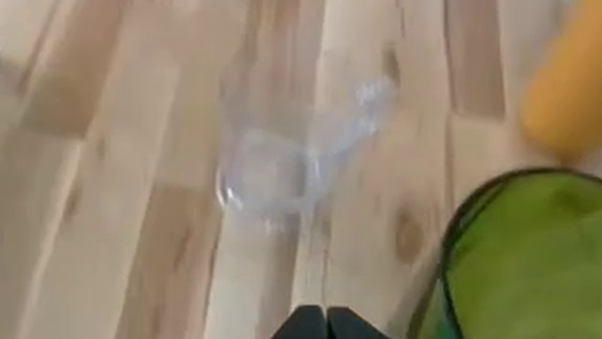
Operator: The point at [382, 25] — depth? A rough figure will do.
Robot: 46 centimetres.
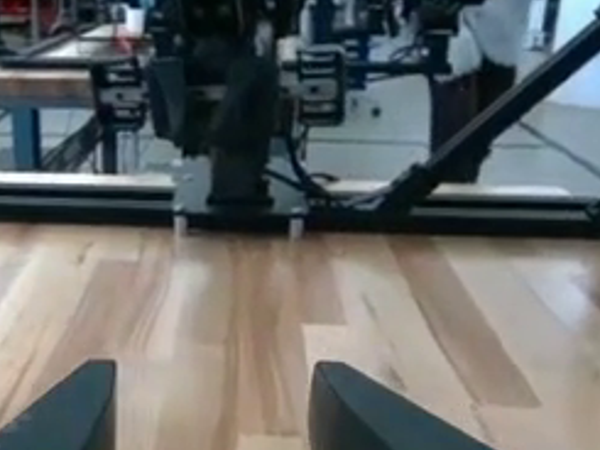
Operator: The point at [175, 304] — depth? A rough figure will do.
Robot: 60 centimetres.
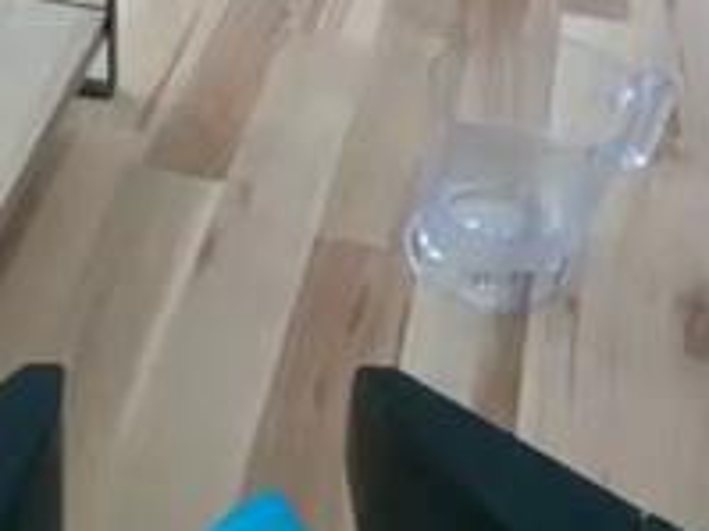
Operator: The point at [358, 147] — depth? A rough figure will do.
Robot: 54 centimetres.
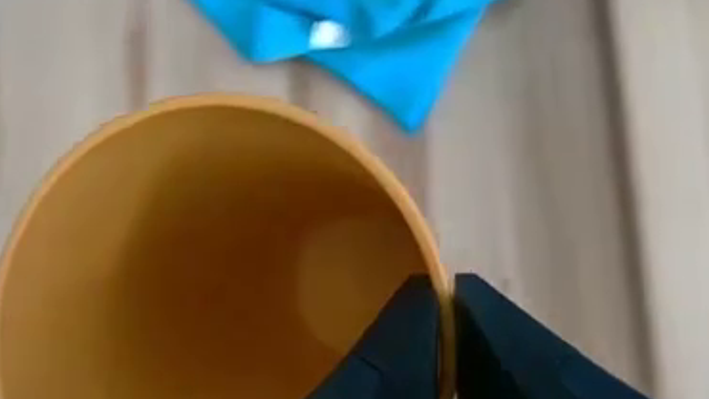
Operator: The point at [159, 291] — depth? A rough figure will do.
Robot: 13 centimetres.
